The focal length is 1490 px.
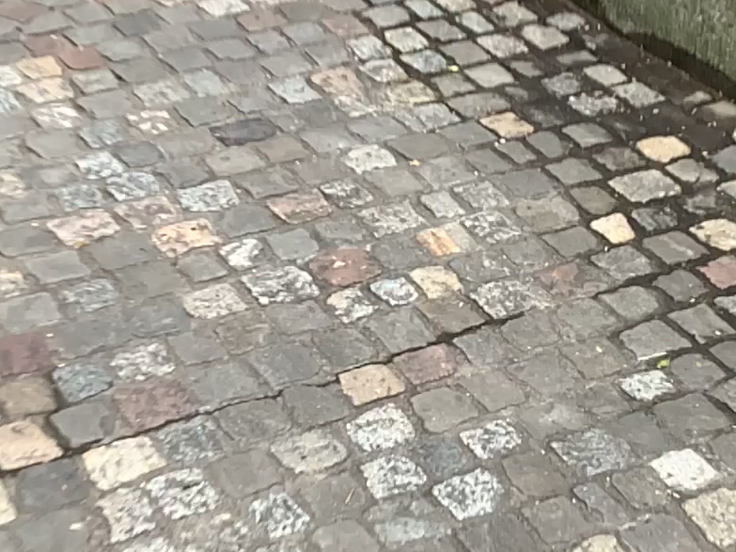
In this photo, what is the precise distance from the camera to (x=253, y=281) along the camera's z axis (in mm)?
2536

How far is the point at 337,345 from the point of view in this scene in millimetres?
2392

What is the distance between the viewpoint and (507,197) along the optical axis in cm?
280

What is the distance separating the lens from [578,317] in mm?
2483

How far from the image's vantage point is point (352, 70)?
127 inches

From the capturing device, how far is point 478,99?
123 inches

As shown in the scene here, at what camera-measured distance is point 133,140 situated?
9.67 feet
